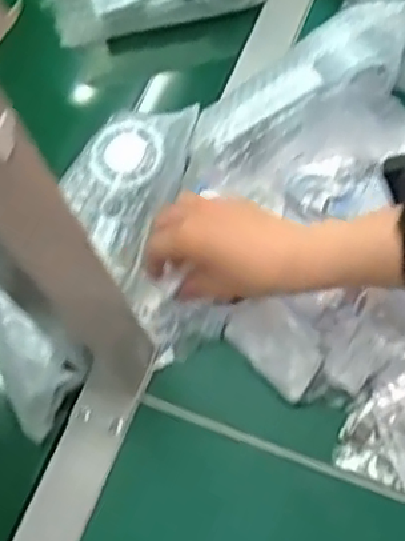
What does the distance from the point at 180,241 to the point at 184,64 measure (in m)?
0.314

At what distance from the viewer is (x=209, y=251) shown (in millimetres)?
499

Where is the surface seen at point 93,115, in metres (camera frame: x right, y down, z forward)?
(-0.135, -0.193, 0.953)

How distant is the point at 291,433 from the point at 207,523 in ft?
0.291

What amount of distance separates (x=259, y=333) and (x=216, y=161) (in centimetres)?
12.7

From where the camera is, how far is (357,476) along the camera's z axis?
536 millimetres

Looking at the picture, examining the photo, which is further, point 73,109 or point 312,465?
point 73,109

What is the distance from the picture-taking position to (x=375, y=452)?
1.754 ft

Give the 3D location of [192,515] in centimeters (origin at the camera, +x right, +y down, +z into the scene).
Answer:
(-0.6, 17.1, 57.8)

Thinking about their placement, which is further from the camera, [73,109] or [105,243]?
[73,109]

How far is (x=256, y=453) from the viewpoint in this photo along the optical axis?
555mm

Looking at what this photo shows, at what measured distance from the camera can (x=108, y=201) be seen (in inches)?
22.68

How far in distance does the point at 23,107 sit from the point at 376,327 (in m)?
0.586

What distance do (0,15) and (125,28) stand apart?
449 millimetres

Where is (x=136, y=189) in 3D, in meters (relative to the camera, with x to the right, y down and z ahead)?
(-0.049, -0.060, 0.575)

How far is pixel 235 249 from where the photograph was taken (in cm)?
49.2

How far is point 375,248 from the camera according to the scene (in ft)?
1.492

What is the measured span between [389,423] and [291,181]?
0.190 m

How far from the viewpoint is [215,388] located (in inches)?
22.41

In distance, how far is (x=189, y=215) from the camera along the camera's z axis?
500mm
